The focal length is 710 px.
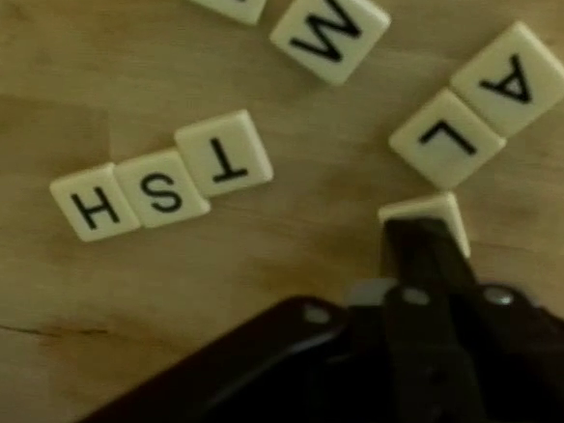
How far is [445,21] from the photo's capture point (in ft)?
0.483

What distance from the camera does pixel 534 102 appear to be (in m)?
0.150

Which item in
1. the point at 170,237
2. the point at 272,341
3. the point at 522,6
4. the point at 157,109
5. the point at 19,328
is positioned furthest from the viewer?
the point at 19,328

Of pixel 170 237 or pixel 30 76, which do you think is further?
pixel 170 237

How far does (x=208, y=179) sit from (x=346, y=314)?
2.44 inches

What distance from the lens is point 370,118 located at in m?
0.162

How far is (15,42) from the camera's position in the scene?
0.538 ft

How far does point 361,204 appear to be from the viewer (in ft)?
0.573

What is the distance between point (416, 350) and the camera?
0.340 feet

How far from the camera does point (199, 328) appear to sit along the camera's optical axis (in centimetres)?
20.5

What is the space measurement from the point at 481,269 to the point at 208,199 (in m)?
0.071

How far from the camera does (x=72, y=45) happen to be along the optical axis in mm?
162

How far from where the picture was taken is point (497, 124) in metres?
0.154

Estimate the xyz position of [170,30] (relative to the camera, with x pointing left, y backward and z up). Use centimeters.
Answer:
(2.5, -15.7, 4.0)

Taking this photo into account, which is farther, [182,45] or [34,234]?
[34,234]

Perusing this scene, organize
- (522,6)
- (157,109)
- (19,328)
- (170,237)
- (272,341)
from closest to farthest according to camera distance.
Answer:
(272,341) < (522,6) < (157,109) < (170,237) < (19,328)

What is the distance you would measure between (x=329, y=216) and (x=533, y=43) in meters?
0.063

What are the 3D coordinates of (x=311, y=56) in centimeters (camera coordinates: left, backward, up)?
(-0.6, -15.1, 3.3)

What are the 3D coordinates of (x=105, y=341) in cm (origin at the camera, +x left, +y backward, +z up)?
(5.3, -21.3, -3.9)

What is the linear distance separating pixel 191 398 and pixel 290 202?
0.085 meters

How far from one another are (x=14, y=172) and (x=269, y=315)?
0.317 feet

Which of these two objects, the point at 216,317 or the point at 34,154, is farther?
the point at 216,317

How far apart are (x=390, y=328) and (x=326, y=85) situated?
0.212 feet
